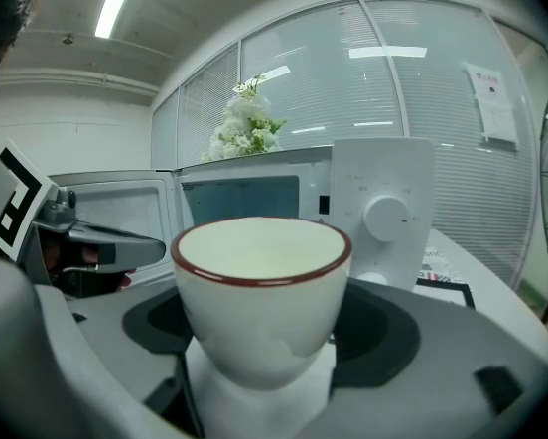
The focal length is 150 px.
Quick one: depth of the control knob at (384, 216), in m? Around 0.108 m
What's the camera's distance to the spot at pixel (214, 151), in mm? Around 243 mm
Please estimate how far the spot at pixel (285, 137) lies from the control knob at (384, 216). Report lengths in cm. Around 91.3 cm
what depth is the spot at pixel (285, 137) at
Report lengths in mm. Around 863 mm
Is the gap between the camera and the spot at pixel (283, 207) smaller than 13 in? Nope
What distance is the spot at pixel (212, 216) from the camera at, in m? Around 0.415 m
